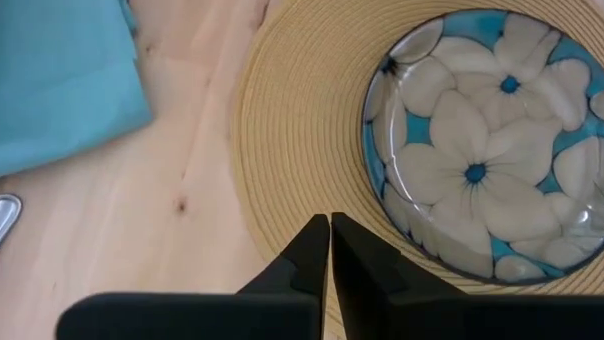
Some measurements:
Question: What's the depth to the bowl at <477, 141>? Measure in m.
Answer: 0.27m, roughly.

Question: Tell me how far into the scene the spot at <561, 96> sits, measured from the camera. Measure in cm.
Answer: 27cm.

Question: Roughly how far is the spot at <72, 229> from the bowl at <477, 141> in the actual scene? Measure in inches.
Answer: That's roughly 13in.

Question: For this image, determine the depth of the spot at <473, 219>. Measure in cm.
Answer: It's 26cm away.

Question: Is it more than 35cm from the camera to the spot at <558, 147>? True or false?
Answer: false

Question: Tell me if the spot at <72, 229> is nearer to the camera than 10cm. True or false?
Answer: false

